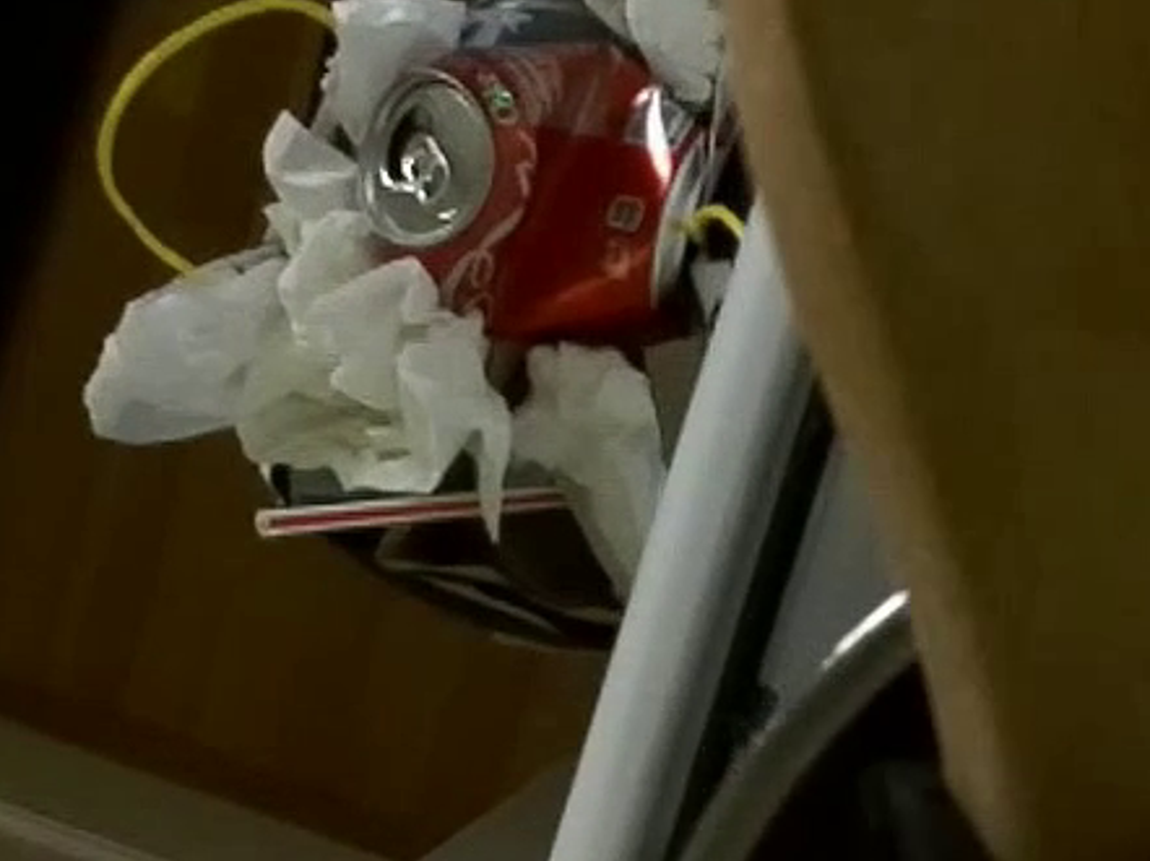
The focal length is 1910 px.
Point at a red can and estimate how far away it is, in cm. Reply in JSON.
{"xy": [534, 167], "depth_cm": 60.3}
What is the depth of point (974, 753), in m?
0.15
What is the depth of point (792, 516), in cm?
36.1
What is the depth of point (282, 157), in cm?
59.9
